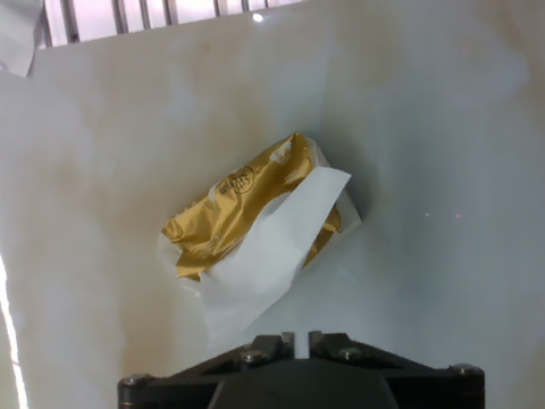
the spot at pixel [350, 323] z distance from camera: 42.8 cm.
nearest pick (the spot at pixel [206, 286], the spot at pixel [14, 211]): The spot at pixel [206, 286].
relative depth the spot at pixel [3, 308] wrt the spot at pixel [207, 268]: 5.8 cm.
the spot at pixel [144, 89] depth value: 42.1 cm.
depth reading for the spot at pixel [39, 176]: 43.3 cm.
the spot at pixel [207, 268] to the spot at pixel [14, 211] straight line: 17.4 cm.
